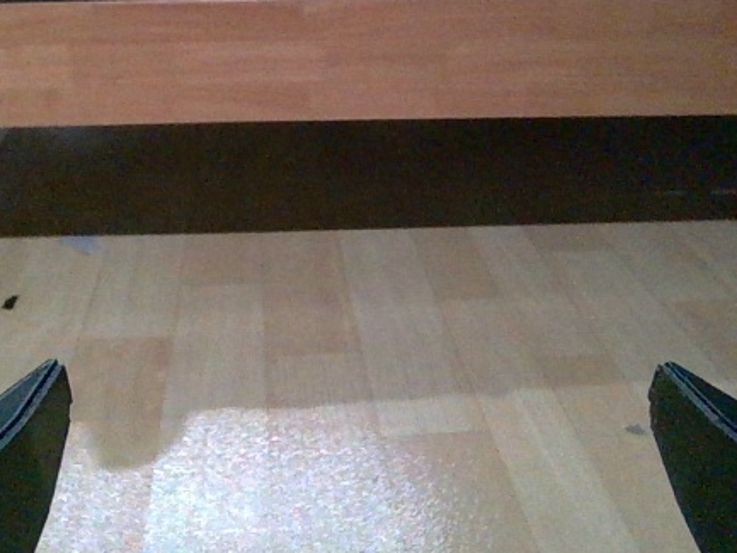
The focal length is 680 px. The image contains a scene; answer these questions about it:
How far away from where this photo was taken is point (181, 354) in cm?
91.8

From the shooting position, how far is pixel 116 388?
2.809 ft

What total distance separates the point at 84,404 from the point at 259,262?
1.216ft

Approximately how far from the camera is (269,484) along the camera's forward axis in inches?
29.72

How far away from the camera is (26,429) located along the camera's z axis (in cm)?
8.5

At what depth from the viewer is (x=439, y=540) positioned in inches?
27.86

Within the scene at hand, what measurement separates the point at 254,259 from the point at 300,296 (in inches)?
4.79

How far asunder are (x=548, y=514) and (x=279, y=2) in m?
0.68

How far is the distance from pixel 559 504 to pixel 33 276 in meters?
0.82

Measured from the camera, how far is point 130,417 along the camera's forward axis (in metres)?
0.82

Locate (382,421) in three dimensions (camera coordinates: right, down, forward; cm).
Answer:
(1.5, 17.6, 84.8)

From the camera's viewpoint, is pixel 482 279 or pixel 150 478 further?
pixel 482 279

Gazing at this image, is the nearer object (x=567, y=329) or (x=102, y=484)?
(x=102, y=484)

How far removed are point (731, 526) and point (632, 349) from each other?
947 millimetres

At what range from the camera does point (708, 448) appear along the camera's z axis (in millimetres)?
95

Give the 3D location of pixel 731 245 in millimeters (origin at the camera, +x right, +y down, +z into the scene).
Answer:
(608, -54, 1201)

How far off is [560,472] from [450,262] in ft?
1.38

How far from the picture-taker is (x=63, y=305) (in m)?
0.98

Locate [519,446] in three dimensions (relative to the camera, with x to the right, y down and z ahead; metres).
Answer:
(0.175, 0.198, 0.826)

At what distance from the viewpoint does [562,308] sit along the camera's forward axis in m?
1.05
